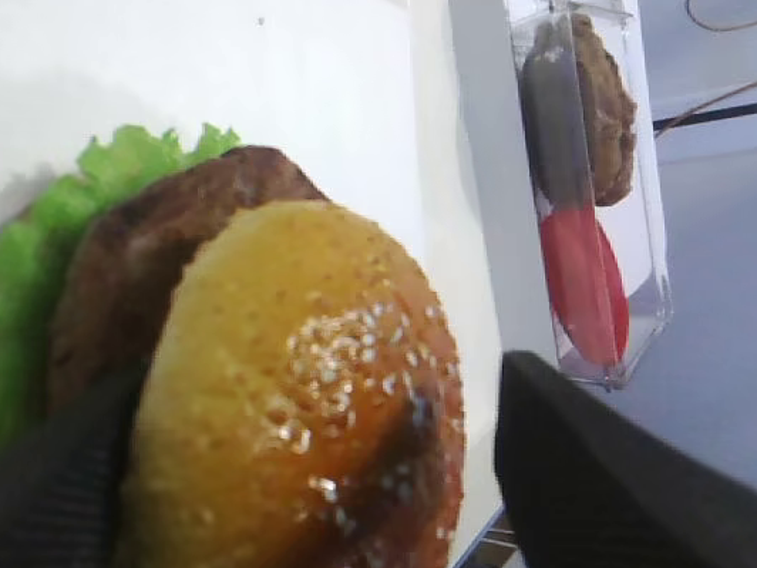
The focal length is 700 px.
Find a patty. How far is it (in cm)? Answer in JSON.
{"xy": [138, 265], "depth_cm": 12.6}
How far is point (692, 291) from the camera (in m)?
1.520
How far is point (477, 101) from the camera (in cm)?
33.0
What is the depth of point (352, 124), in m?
0.255
